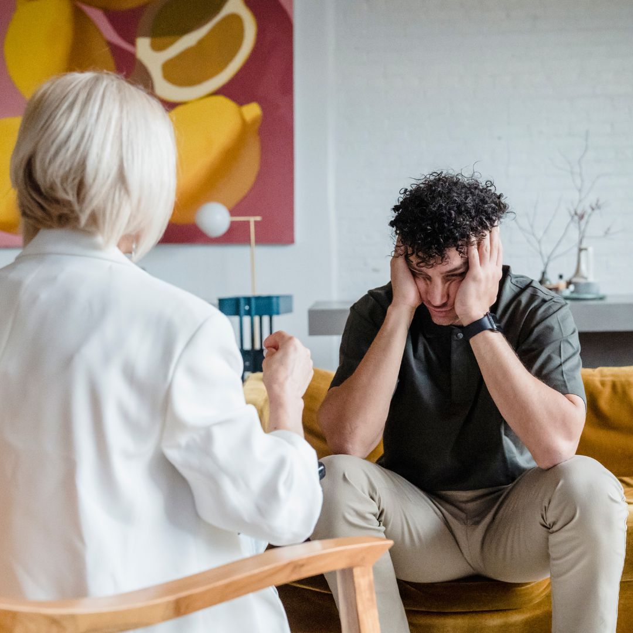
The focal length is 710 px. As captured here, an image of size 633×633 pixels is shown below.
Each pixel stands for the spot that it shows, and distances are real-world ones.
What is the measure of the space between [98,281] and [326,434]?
92cm

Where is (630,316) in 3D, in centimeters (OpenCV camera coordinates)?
(158, 0, 357)

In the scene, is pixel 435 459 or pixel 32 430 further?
pixel 435 459

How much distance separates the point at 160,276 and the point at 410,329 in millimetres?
3028

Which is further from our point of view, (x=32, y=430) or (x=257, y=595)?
(x=257, y=595)

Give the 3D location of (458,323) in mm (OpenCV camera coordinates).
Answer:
(341, 18, 1706)

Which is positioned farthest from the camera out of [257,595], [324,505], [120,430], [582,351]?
[582,351]

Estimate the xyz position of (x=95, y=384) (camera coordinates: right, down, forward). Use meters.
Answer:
(-0.26, 0.08, 0.83)

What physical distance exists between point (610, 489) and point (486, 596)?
41 cm

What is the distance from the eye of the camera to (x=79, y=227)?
90cm

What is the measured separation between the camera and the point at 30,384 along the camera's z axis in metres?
0.84

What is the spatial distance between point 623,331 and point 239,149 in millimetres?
2506

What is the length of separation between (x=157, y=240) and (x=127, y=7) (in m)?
3.88

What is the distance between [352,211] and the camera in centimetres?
452

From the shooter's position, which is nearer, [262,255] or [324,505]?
[324,505]

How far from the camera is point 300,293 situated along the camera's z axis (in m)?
4.49

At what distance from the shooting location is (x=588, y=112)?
438 cm

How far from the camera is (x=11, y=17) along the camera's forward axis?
14.0 feet

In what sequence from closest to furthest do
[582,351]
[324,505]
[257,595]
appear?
[257,595] < [324,505] < [582,351]

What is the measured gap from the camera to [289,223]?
4391 millimetres

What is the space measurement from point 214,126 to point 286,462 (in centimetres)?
373

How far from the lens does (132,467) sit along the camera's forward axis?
0.85 metres

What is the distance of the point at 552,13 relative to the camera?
4371mm
